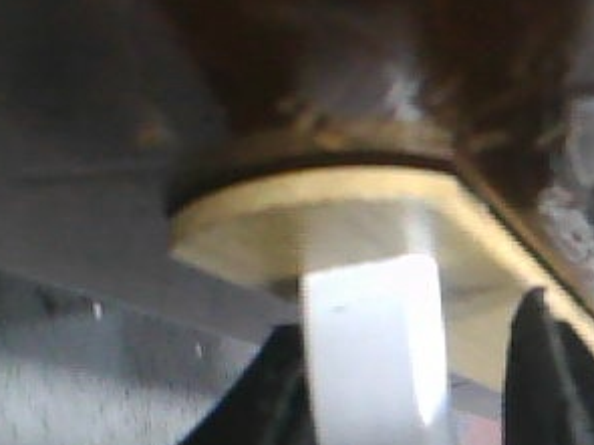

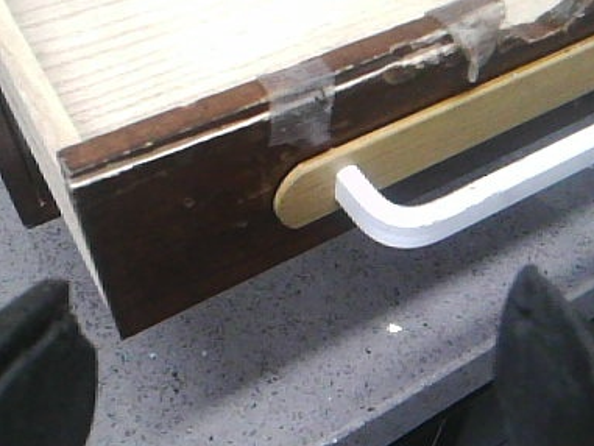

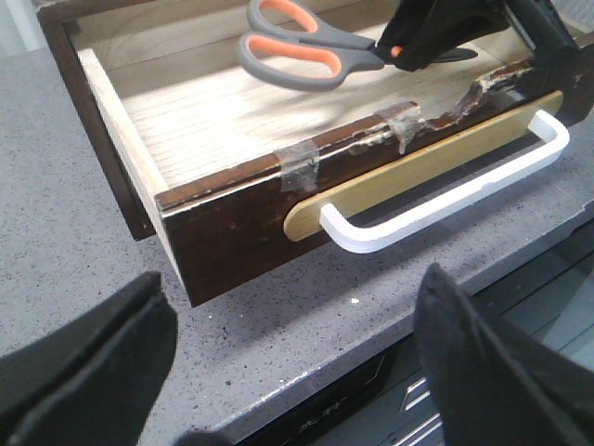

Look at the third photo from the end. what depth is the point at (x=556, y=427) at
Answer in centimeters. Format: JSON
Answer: {"result_cm": 9.7}
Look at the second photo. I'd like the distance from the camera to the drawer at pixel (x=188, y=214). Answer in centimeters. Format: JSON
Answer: {"result_cm": 21.7}
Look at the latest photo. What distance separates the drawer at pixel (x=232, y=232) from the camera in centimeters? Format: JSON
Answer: {"result_cm": 21.5}
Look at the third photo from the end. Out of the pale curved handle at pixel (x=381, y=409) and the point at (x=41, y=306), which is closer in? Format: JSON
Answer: {"result": "pale curved handle at pixel (x=381, y=409)"}
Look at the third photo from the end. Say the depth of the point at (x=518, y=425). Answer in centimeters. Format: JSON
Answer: {"result_cm": 11.1}
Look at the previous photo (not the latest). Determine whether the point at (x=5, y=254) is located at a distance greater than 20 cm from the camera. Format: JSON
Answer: {"result": true}
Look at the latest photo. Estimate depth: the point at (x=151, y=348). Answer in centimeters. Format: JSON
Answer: {"result_cm": 9.6}
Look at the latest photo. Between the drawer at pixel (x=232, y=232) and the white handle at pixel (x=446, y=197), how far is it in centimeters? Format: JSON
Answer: {"result_cm": 11.2}
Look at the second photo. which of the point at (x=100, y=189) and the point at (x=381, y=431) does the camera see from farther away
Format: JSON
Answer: {"result": "point at (x=381, y=431)"}
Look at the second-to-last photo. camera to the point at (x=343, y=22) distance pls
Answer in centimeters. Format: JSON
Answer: {"result_cm": 32.6}
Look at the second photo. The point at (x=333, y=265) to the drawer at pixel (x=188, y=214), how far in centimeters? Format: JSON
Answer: {"result_cm": 18.1}
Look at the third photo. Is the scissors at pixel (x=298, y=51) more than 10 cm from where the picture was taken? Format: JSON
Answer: {"result": true}
